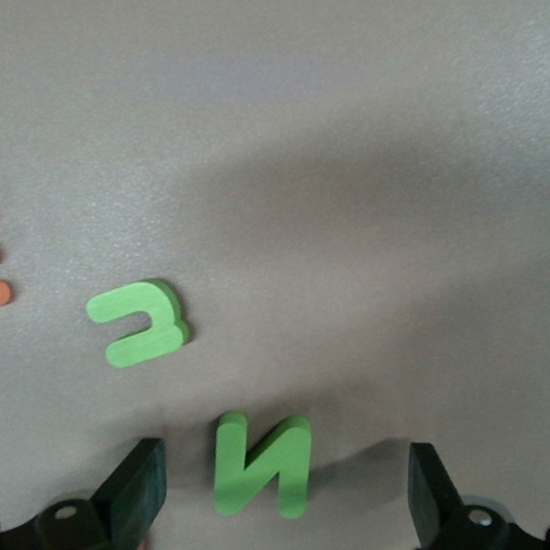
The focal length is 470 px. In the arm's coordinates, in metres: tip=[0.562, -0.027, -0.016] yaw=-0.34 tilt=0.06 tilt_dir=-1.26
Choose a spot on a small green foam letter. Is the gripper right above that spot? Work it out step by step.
Small green foam letter: at (284, 450)
Spot straight below the gripper: (286, 469)
Error right in the image ≈ 0.000 m
Error up in the image ≈ 0.015 m
Image right, in the arm's axes = (cos(yaw), sin(yaw)) = (cos(-0.34), sin(-0.34)) = (0.943, -0.333)
Image up, in the arm's axes = (-sin(yaw), cos(yaw)) = (0.333, 0.943)
Move = error right * image right + error up * image up = 0.000 * (0.943, -0.333) + 0.015 * (0.333, 0.943) = (0.005, 0.014) m
Target = tip + move = (0.562, -0.027) + (0.005, 0.014) = (0.567, -0.013) m
Length of the move = sqrt(0.005^2 + 0.014^2) = 0.015 m
Lined up (within 0.02 m)? 0.015 < 0.02, so yes
